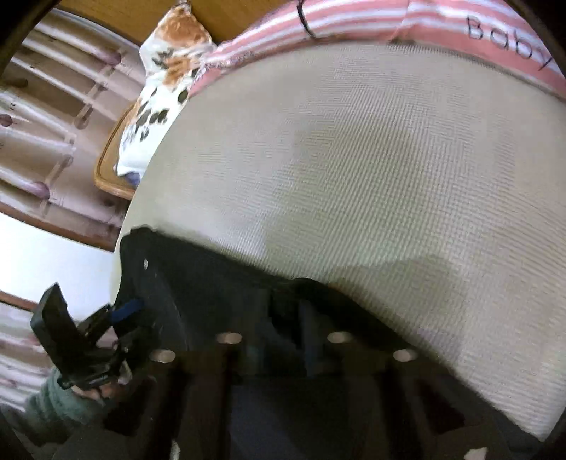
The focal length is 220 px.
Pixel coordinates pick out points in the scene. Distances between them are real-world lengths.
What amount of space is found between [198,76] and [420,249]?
55.1cm

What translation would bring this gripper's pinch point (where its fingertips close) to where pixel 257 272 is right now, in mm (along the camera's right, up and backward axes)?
(-19, 13, -29)

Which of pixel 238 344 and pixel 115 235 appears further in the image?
pixel 115 235

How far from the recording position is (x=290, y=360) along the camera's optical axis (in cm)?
11.9

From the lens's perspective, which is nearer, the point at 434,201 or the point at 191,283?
the point at 434,201

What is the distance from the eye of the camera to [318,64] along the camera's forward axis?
195mm

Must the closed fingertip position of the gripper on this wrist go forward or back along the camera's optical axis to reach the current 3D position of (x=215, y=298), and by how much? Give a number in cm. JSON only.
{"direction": "forward", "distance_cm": 3.1}

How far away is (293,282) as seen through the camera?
0.13m

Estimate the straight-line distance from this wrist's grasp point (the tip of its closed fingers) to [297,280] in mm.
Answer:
16

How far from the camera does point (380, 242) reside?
0.12 metres

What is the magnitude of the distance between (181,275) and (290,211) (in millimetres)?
115

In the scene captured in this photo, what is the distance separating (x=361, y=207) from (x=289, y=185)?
63mm

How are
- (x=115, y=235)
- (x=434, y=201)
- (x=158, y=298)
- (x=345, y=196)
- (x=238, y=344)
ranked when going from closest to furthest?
(x=238, y=344) → (x=434, y=201) → (x=345, y=196) → (x=158, y=298) → (x=115, y=235)

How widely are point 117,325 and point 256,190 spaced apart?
0.873 feet

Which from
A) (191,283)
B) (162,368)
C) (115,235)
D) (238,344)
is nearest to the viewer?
(162,368)

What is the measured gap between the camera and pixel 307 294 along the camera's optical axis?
0.13 meters

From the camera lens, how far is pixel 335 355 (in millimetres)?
74

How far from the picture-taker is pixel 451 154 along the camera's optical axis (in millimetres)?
103

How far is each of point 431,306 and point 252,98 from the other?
0.30m

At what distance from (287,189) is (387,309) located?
0.377ft

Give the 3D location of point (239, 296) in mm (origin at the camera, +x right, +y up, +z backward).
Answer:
(-31, -40, -151)

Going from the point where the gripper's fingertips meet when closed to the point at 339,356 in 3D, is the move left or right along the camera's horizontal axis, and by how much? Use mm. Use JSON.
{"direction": "right", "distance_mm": 21}

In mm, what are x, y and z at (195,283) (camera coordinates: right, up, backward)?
(-75, -38, -174)

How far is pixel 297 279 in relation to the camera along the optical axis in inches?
5.36

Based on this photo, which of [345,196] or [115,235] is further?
[115,235]

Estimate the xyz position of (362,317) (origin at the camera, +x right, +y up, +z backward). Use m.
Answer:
(0.044, -0.042, -0.108)

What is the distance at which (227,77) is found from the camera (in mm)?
335
